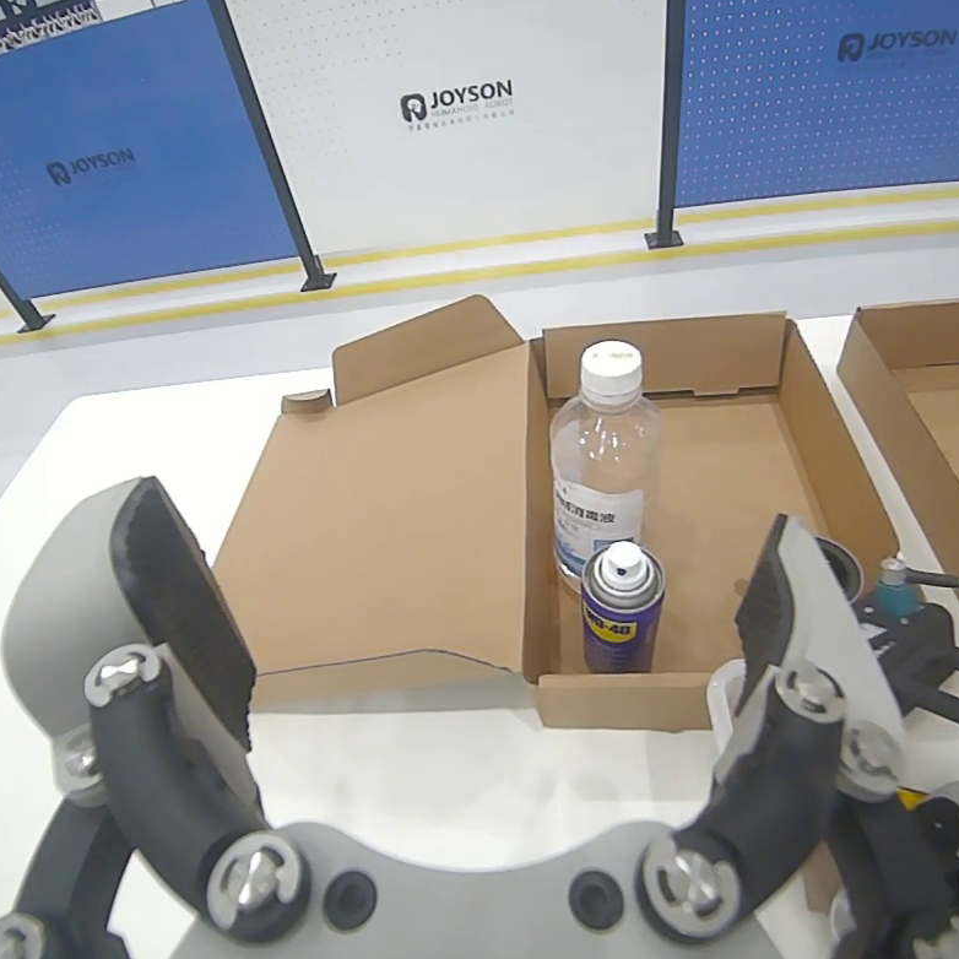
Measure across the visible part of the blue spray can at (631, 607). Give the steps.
Actual span ≈ 4.0 cm
Endpoints: (583, 607), (661, 607)
Span in pixels = 661 - 583 = 78 px
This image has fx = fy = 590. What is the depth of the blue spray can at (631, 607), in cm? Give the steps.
Distance = focal length * actual span / span in pixels = 590 * 4.0 / 78 = 30.3 cm
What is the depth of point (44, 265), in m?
2.62
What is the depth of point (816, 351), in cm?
54.2
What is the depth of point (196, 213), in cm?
240.8
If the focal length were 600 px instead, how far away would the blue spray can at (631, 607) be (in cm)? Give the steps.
Distance = focal length * actual span / span in pixels = 600 * 4.0 / 78 = 30.8 cm
